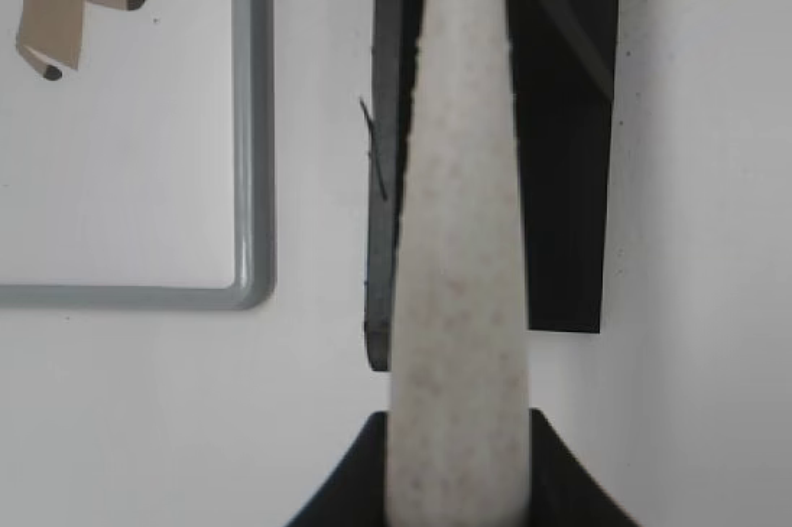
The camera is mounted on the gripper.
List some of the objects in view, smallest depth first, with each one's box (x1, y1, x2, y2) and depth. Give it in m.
1. black box: [364, 0, 617, 371], 0.179 m
2. brown cardboard piece: [16, 0, 145, 81], 0.247 m
3. gray framed whiteboard: [0, 0, 275, 309], 0.248 m

